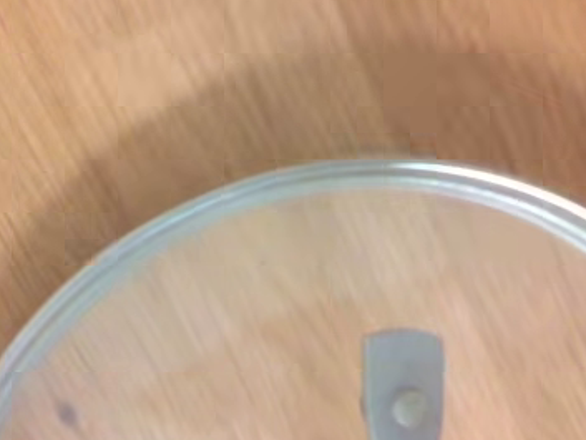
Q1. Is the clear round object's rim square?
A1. No, the rim is curved.

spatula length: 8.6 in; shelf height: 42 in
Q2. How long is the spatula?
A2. The spatula is 8.6 in long.

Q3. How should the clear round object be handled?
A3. Grip it gently but securely and avoid knocking it, since it may be glass.

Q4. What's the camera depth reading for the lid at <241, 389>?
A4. 18.8 centimetres

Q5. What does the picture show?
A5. A clear round lid with a shiny metal rim and a grey piece on it lies on a wood-grain surface.

